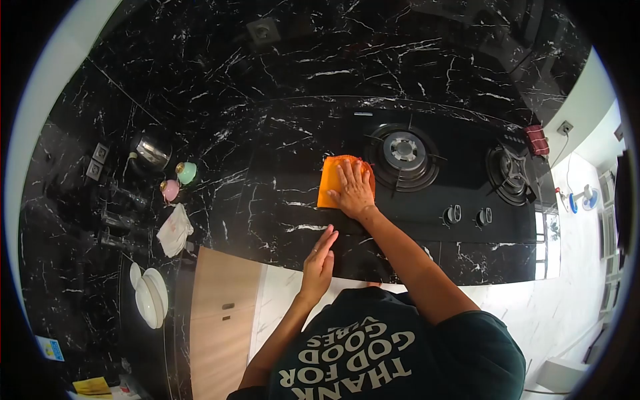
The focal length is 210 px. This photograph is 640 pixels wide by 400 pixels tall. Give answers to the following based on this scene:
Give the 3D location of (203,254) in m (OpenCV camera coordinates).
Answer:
(-0.498, 0.224, 0.765)

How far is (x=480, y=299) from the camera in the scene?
3.367 feet

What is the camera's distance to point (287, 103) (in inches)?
27.83

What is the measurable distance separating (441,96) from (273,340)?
852 millimetres

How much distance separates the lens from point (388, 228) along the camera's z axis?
16.28 inches

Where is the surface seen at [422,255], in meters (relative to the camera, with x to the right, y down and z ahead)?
(0.192, 0.098, 0.340)

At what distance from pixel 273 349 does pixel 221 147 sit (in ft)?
2.317

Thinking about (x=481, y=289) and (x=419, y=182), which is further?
(x=481, y=289)

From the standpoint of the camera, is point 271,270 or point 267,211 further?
point 271,270

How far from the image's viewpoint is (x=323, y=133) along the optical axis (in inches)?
24.78

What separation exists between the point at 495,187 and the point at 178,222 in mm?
1078

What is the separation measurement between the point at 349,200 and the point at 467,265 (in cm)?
37.5

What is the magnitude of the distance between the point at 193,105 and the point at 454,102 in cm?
116.5

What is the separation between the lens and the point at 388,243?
1.289 ft

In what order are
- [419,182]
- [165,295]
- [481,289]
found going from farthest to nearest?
1. [481,289]
2. [165,295]
3. [419,182]

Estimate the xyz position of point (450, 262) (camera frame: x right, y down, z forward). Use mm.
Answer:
(346, 157, 442)

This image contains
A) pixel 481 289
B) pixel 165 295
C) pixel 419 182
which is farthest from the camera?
pixel 481 289

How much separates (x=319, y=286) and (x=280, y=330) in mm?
125

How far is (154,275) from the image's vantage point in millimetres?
581

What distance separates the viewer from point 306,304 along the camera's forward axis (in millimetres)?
368

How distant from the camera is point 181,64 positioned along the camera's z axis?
52.2cm

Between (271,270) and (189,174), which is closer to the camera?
(189,174)

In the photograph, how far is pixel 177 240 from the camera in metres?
0.608
